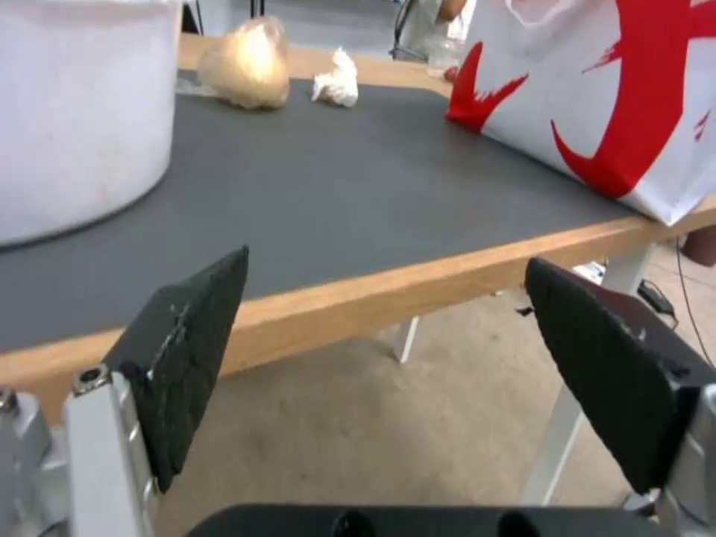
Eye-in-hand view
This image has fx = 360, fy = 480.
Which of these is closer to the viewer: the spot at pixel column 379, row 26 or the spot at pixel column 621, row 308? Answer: Looks like the spot at pixel column 621, row 308.
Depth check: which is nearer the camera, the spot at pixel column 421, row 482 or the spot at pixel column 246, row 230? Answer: It looks like the spot at pixel column 246, row 230 is nearer.
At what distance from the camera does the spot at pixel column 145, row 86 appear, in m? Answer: 0.191 meters, roughly.
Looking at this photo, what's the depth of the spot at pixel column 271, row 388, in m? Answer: Looks like 1.130 meters.
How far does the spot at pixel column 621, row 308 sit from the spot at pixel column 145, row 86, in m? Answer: roughly 0.221 meters
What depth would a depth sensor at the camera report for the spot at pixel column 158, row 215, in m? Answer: Its depth is about 0.214 meters.
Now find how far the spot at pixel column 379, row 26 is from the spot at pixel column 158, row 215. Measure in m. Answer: It's about 3.482 meters.
